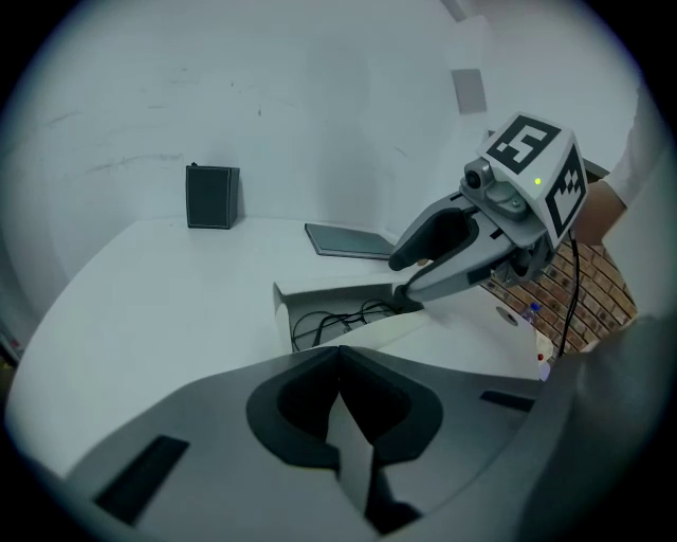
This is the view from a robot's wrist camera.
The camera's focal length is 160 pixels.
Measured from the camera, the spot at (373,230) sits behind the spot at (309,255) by 32.5 cm.
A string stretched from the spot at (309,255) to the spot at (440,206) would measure 21.4 cm.
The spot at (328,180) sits 44.3 cm from the camera.
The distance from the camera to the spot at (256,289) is 17.5 cm.
